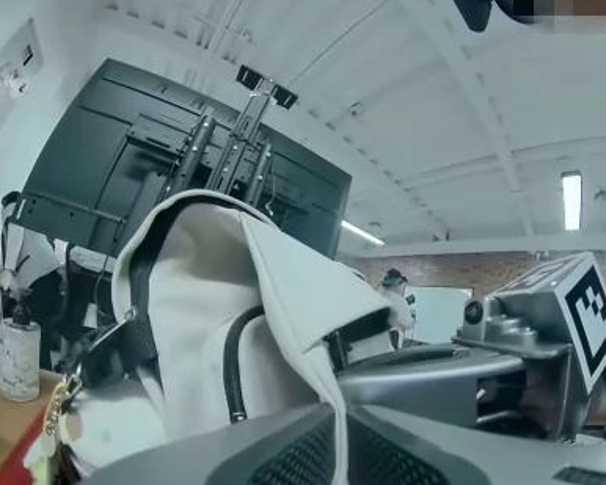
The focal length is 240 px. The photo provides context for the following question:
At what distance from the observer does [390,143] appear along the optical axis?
2638 millimetres

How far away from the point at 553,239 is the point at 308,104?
4156mm

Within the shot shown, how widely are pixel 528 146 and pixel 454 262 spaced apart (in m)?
2.50

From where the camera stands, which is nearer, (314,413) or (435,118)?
(314,413)

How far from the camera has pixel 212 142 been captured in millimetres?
782

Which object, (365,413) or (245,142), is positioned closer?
(365,413)

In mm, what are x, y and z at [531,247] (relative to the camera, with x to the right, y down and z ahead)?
(3688, -75, 2840)

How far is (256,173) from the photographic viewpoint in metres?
0.79

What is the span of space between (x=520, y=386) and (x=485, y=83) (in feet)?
7.95

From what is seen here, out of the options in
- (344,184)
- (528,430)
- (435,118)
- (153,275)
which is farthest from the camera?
(435,118)

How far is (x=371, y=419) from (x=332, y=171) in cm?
114.6

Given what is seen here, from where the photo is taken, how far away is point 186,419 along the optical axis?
0.10 metres

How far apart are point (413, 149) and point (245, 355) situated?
3.03 metres

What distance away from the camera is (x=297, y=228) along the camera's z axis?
3.199 ft

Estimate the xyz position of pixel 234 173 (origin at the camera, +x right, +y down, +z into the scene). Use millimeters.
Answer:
(-228, -232, 791)

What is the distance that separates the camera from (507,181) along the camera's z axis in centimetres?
231.8

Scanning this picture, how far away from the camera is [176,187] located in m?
0.66

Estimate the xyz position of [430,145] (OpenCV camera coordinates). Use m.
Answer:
(1.408, -1.160, 2.418)

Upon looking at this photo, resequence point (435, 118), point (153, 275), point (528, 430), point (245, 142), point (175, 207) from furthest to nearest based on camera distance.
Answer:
point (435, 118) → point (245, 142) → point (175, 207) → point (153, 275) → point (528, 430)

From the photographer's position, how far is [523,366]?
0.255 feet

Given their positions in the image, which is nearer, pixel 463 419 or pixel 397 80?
pixel 463 419

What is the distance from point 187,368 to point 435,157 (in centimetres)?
314.6

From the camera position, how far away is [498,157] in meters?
1.90
